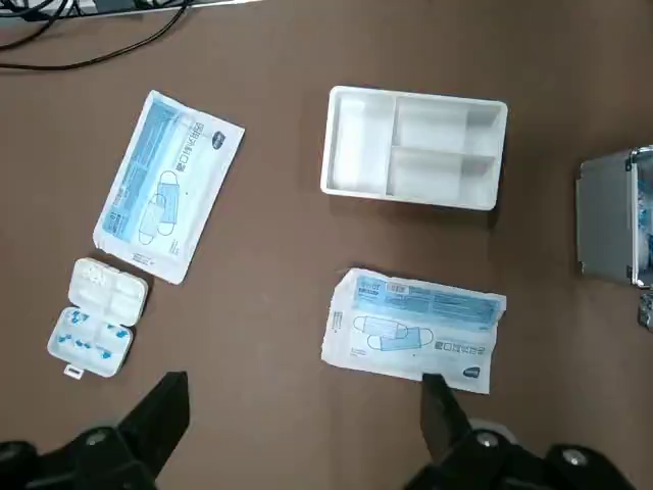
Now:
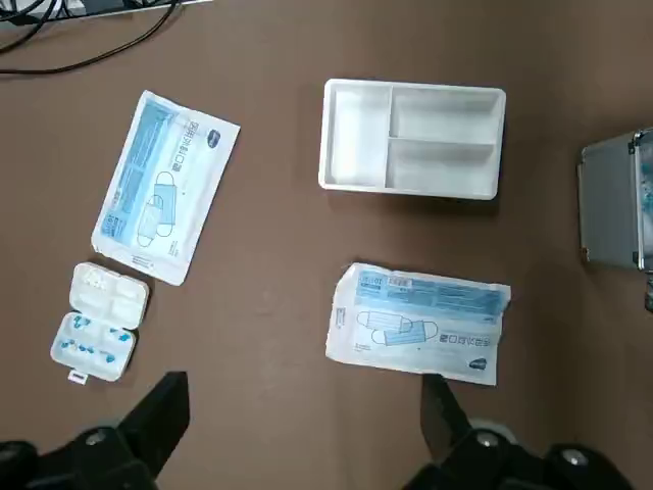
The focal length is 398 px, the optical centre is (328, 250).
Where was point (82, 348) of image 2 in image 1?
[79, 343]
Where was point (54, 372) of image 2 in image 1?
[50, 366]
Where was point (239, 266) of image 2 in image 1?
[238, 267]
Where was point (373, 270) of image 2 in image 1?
[372, 275]
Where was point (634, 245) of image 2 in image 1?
[628, 260]
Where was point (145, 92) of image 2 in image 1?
[152, 92]
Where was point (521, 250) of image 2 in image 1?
[518, 261]
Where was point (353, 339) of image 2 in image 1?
[349, 343]
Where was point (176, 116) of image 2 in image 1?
[181, 117]
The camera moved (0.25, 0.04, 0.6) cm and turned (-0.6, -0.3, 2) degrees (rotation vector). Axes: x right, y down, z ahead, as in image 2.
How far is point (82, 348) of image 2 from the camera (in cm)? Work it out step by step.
Match in image 1: (79, 343)
Lens distortion: small
With the camera's turn undone = (79, 343) rotated by (0.6, 0.3, -2) degrees = (86, 347)
Disparity in x = 86 - 82 = 4 px, too small to triangulate
Depth by eye: about 57.7 cm
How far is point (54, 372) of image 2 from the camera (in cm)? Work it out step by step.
Match in image 1: (50, 366)
Lens distortion: small
With the camera's turn undone = (50, 366) rotated by (0.6, 0.3, -2) degrees = (58, 371)
Disparity in x = 58 - 54 = 4 px, too small to triangulate
Depth by eye: about 59.4 cm
